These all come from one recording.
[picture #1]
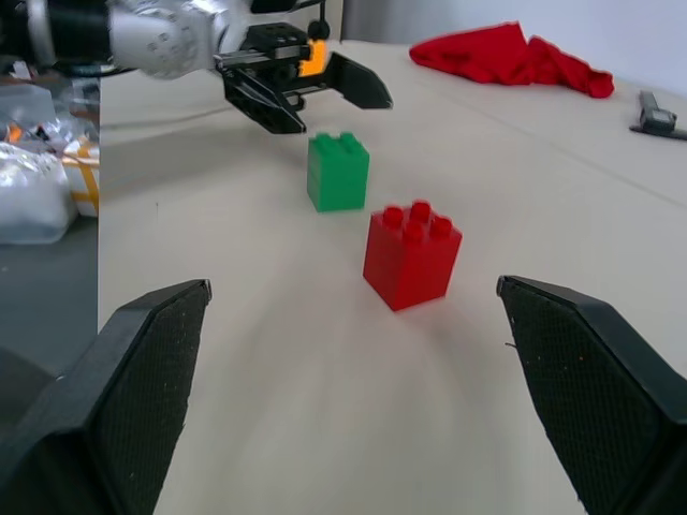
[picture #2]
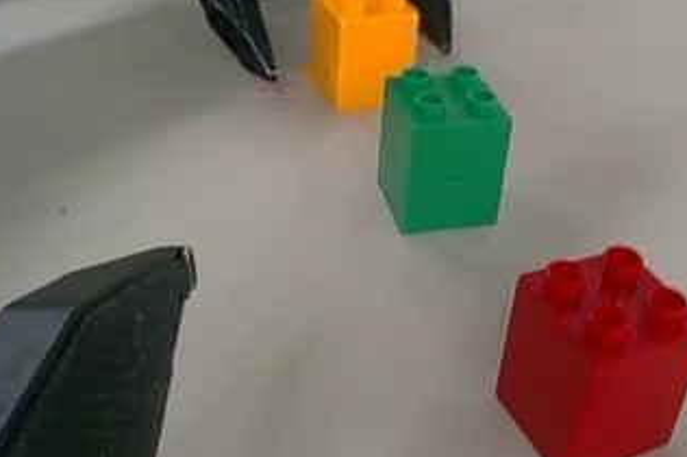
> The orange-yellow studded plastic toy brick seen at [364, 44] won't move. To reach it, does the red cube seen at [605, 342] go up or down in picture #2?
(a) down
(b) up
(b) up
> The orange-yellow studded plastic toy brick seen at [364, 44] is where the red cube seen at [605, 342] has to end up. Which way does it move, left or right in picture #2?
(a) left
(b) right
(a) left
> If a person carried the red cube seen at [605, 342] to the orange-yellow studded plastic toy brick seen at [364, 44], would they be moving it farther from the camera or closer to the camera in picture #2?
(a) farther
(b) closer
(a) farther
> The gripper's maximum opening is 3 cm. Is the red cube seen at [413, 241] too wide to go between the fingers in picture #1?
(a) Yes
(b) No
(a) Yes
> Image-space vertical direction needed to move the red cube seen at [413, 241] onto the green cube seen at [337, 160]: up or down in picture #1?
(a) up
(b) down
(a) up
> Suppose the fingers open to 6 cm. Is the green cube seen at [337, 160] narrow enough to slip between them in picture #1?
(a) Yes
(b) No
(a) Yes
